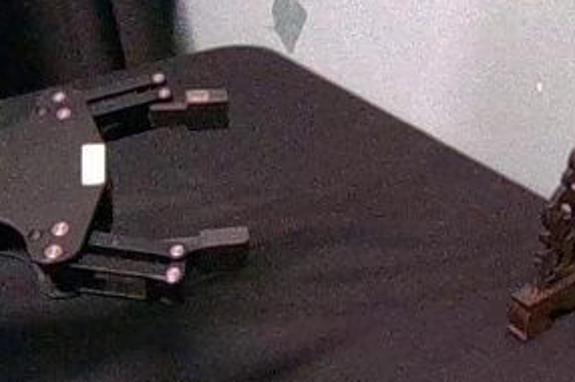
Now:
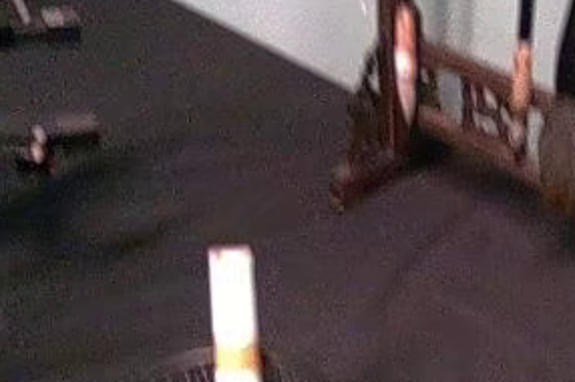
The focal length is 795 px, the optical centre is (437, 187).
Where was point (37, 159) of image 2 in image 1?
[171, 279]
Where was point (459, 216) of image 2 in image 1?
out of view
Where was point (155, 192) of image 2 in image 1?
[292, 302]
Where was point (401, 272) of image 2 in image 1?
out of view
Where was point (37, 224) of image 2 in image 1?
[153, 337]
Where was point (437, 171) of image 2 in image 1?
out of view
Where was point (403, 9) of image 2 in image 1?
out of view
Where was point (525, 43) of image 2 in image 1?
out of view
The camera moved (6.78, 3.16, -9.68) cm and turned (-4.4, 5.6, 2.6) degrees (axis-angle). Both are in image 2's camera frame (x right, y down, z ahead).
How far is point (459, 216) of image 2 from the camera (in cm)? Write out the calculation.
In image 1: out of view, so can't triangulate
Depth by eye: about 50.4 cm
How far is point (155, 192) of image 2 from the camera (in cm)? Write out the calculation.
In image 1: (292, 302)
Lens distortion: small
Corrected for the turn = (292, 302) rotated by (4.4, -5.6, -2.6) degrees = (216, 250)
Disparity in x = 216 - 155 = 61 px
Pixels from centre = 216 - 437 = -221 px
Depth = (focal length * move right - pixels from centre * move ahead) / disparity = (795 * 6.78 - (-221) * (-9.68)) / 61 = (5390.1 - 2139.28) / 61 = 3250.82 / 61 = 53.3 cm
